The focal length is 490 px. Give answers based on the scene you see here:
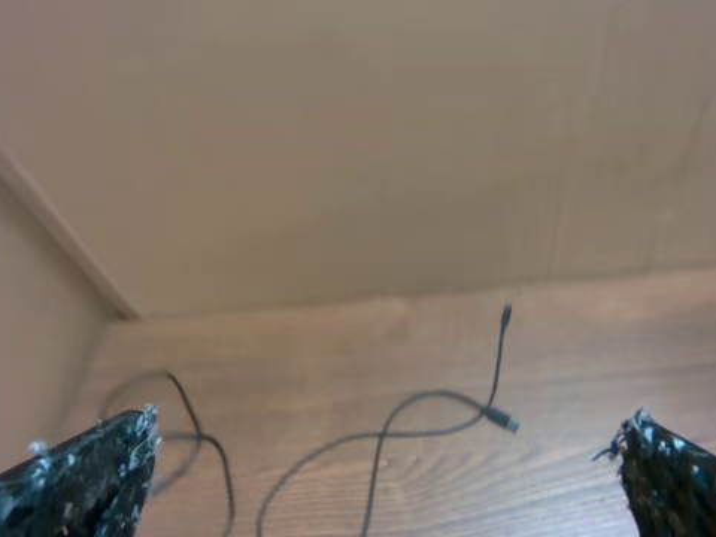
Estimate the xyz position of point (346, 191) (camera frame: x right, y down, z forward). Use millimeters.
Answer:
(-13, -99, 626)

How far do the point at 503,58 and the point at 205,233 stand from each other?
44.8 centimetres

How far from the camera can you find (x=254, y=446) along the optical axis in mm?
649

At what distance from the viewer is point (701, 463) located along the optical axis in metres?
0.07

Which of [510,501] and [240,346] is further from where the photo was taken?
[240,346]

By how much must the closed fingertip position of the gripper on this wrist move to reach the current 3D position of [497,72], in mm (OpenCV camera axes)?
(140, -239, 402)

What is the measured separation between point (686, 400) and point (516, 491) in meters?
0.24

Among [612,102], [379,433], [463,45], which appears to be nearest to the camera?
[463,45]

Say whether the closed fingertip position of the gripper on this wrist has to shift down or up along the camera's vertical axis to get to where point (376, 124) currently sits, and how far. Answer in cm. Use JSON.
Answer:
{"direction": "up", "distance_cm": 19.8}

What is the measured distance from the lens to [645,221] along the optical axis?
25.02 inches

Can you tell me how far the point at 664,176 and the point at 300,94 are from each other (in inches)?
17.97

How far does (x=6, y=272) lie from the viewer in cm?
69.3

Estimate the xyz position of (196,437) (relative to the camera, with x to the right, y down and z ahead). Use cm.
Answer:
(-21.9, 23.0, 67.5)

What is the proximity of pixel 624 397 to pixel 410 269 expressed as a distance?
33.4 cm

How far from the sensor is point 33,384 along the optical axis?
2.336 feet

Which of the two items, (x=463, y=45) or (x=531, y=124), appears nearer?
(x=463, y=45)

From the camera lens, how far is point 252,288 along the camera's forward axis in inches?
30.54

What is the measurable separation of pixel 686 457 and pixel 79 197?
0.73 metres

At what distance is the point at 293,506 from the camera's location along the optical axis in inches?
23.13

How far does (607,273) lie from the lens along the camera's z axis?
713 mm

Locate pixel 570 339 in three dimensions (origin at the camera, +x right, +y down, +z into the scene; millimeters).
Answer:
(297, 99, 656)

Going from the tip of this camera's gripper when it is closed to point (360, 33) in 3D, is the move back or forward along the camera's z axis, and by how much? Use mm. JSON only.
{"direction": "forward", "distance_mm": 383}

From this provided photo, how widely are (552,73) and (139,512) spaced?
532 millimetres

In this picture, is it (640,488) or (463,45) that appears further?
(463,45)

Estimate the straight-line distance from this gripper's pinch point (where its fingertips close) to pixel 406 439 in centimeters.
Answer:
55.1

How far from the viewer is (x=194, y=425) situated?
68.7 centimetres

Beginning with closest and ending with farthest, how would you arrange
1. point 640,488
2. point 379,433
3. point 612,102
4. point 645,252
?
point 640,488 < point 612,102 < point 379,433 < point 645,252
